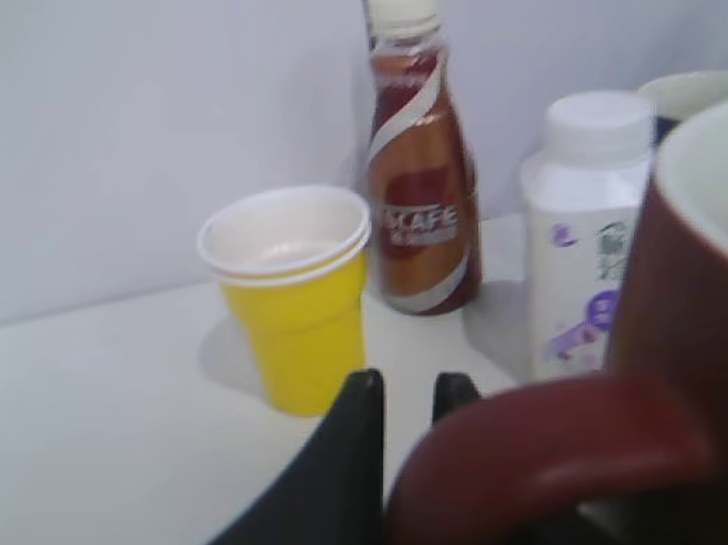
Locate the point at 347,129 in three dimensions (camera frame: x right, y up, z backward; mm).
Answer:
(-10, 85, -404)

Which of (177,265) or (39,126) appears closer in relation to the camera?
(39,126)

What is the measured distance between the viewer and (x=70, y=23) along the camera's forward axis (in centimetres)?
34.9

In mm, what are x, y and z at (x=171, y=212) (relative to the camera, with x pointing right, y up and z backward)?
(-112, 36, -409)

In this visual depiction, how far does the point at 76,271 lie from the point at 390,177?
0.204 m

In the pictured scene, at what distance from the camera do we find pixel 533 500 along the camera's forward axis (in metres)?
0.064

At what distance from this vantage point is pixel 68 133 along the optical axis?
1.231 feet

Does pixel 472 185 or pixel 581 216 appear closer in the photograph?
pixel 581 216

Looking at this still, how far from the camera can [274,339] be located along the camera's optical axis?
0.947 feet

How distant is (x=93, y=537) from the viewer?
0.276 meters

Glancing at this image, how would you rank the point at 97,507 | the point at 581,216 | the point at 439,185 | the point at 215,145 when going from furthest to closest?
the point at 215,145 > the point at 439,185 > the point at 97,507 > the point at 581,216

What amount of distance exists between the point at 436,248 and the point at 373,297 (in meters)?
0.060

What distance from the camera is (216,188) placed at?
40.7cm

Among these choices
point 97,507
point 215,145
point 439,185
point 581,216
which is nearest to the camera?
point 581,216

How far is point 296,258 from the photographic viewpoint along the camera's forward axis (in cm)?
32.3

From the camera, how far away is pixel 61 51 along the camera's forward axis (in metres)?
0.355

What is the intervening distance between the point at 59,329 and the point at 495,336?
9.78 inches

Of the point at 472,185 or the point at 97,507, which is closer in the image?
the point at 97,507

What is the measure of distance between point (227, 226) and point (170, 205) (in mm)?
111

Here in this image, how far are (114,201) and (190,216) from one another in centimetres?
4.2

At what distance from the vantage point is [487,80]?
409 millimetres

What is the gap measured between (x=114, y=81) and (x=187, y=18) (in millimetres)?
51

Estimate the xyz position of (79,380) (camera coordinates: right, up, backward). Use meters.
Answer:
(-0.145, -0.055, -0.363)
